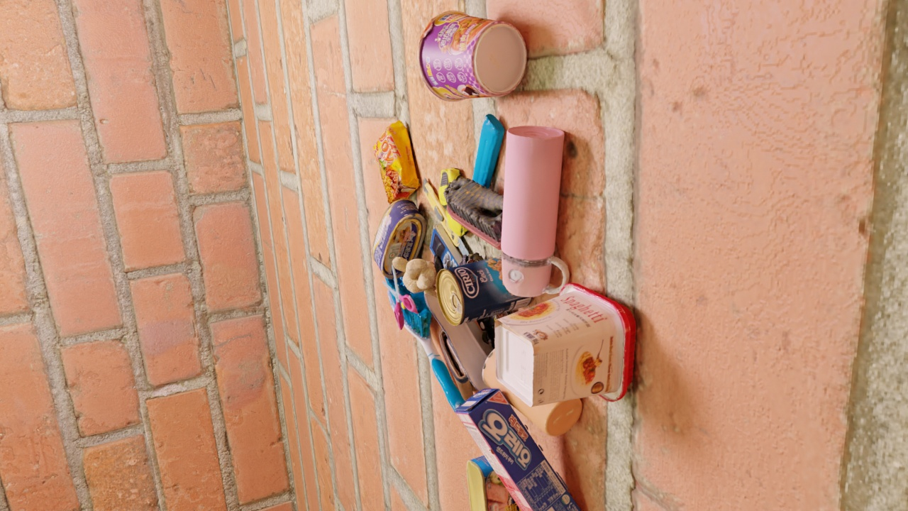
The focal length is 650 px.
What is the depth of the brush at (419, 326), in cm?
116.4
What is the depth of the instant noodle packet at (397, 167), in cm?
116.8
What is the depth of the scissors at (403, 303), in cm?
113.5
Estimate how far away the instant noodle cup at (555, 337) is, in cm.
70.7
